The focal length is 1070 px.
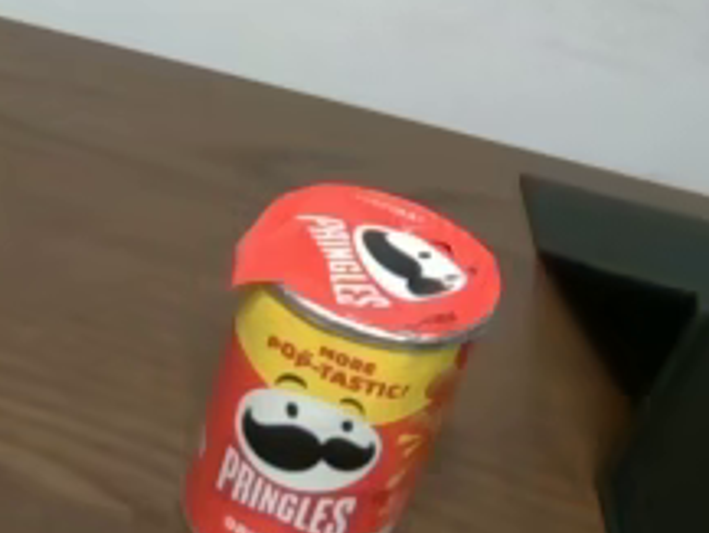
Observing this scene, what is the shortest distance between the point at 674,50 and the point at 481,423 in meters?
0.30

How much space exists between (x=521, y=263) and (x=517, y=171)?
100 mm

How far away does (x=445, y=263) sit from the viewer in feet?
0.99

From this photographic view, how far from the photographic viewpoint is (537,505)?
1.267 ft

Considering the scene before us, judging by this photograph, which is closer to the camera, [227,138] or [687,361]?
[687,361]

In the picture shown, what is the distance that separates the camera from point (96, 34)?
633mm

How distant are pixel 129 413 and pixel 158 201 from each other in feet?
0.48

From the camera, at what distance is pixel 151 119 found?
0.55m

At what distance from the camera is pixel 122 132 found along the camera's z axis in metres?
0.52

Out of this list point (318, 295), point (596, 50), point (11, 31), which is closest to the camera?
point (318, 295)

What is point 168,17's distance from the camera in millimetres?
624

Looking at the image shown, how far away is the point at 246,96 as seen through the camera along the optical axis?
60.1 cm

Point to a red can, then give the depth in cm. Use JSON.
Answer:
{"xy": [351, 400], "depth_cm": 27.5}

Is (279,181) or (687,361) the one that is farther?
(279,181)

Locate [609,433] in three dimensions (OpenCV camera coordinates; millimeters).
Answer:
(94, 64, 434)

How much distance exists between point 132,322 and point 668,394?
0.19 meters

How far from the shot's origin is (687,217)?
61.6 centimetres

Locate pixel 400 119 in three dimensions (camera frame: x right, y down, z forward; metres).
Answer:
(0.024, -0.085, 0.631)
